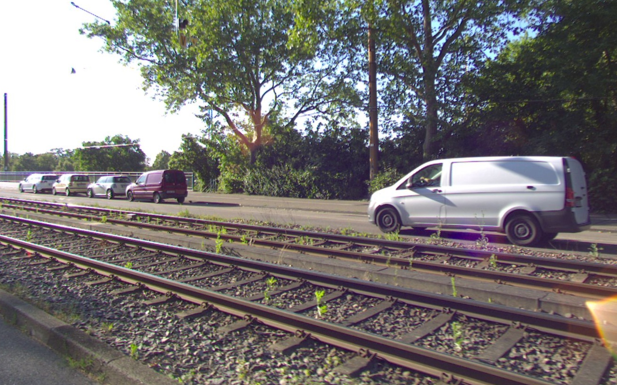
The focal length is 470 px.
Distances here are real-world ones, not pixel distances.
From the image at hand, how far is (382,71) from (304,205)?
340 inches

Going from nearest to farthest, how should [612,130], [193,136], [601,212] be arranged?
[601,212] < [612,130] < [193,136]

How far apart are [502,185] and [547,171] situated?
922 millimetres

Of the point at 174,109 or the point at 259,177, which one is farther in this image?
the point at 174,109

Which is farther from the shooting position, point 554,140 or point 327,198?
point 327,198

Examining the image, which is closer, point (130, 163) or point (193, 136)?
point (193, 136)

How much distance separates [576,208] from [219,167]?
2906cm

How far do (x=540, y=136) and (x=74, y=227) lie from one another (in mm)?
16844

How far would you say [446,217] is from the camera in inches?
430

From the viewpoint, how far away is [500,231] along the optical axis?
33.7 ft

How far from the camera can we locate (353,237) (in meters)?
10.3

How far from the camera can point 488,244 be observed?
10.3 m

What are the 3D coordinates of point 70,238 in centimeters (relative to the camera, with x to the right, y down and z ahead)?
(-521, 97, 1020)

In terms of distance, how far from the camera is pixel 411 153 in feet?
81.0

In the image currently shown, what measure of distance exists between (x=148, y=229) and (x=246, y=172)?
19167 millimetres

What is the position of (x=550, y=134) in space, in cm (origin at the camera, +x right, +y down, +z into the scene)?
(934, -220, 1811)

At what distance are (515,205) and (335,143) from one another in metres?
17.6

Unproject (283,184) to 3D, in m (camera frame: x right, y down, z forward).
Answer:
(-1.50, -0.46, 27.22)

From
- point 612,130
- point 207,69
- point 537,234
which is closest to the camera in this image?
point 537,234

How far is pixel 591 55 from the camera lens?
16917mm

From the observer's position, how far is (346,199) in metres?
24.5

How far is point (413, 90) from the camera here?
2379 cm

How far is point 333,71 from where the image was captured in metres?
30.1
